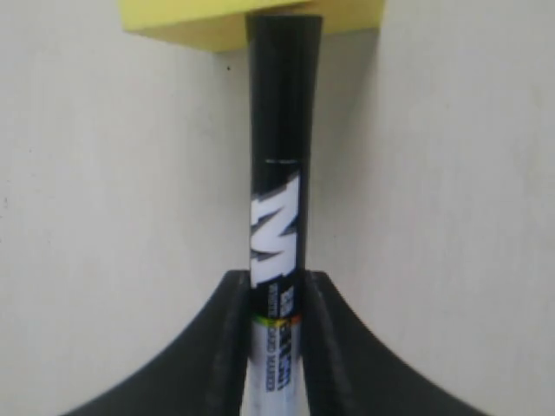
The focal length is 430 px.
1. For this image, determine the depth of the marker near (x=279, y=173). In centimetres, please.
roughly 8.8 cm
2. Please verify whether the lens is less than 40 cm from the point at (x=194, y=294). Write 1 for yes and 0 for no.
1
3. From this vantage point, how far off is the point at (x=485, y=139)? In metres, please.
roughly 0.140 m
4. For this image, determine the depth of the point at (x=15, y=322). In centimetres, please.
roughly 20.1 cm
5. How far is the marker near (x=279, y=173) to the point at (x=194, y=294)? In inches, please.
roughly 4.2 in
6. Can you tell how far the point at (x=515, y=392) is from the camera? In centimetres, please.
roughly 15.7 cm
